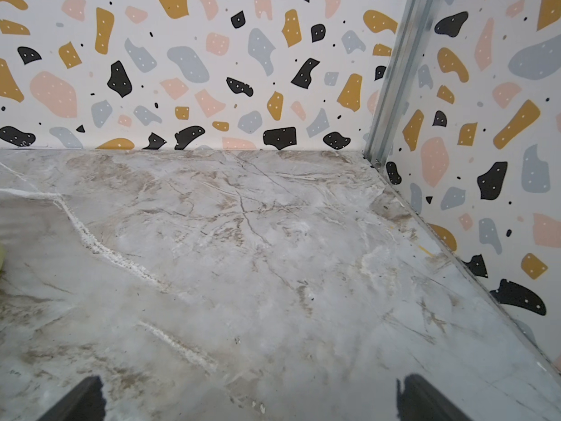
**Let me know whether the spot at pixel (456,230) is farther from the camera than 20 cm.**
yes

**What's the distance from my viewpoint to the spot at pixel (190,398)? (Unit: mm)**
About 184 mm from the camera.

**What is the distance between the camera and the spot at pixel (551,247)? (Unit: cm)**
The depth is 31 cm.

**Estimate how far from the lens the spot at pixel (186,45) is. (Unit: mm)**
Approximately 411 mm.

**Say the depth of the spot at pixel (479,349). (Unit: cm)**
Approximately 25 cm.

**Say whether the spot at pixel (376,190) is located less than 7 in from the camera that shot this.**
no

